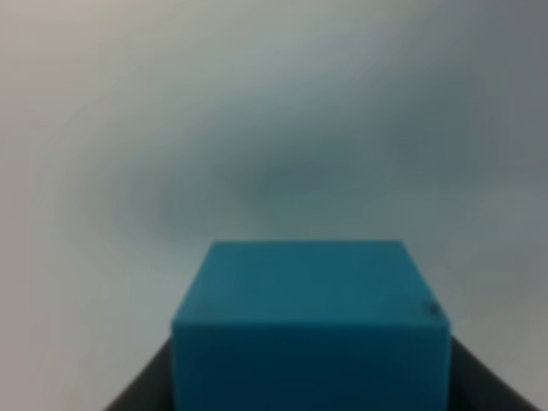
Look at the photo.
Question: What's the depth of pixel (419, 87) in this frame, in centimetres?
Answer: 14.2 centimetres

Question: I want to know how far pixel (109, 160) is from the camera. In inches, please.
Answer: 5.8 inches

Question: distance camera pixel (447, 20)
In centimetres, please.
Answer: 13.5 centimetres

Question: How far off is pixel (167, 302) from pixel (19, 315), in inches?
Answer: 1.6 inches

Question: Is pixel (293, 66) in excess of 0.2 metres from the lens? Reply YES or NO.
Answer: NO

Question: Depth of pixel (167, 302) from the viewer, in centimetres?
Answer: 17.0 centimetres

